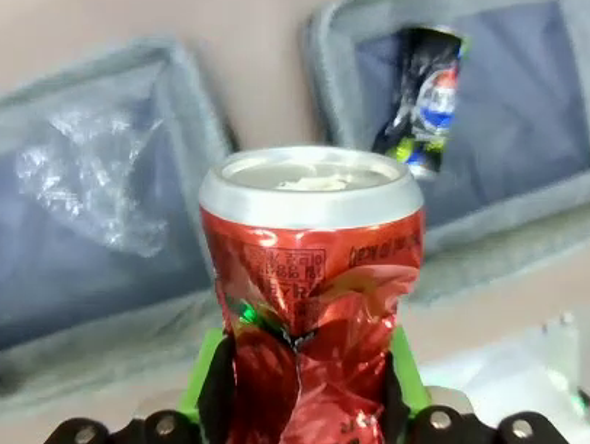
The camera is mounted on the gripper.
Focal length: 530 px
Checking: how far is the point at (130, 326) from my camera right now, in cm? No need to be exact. Around 41 cm
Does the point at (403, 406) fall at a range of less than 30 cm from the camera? Yes
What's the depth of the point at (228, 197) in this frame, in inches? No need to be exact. Around 4 in
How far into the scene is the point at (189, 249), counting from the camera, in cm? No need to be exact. Around 41 cm
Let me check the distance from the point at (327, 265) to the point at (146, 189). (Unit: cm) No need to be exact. Around 32 cm
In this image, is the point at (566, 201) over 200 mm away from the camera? Yes
